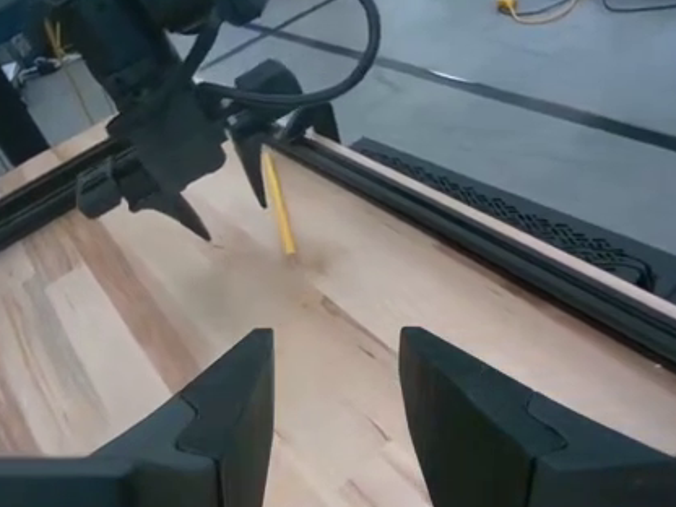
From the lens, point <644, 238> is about 154.7 cm away.
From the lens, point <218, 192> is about 53.1 cm away.
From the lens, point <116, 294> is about 44.5 cm away.
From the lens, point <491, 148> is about 197.7 cm away.
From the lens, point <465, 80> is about 237.9 cm away.
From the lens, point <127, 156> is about 38.8 cm away.
